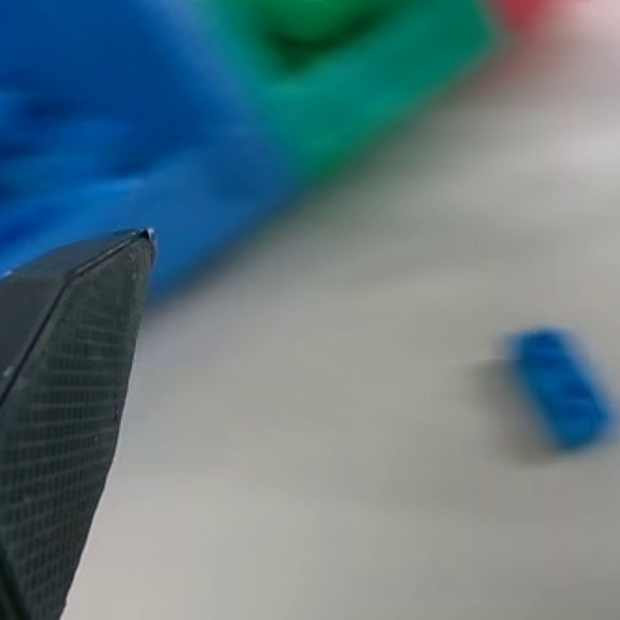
Input: How much does the blue block measure along its longest side? [mm]
Output: 35 mm
Input: gripper aperture needed for the blue block? [mm]
Output: 20 mm
Input: What's the depth to the blue block? [mm]
Output: 189 mm
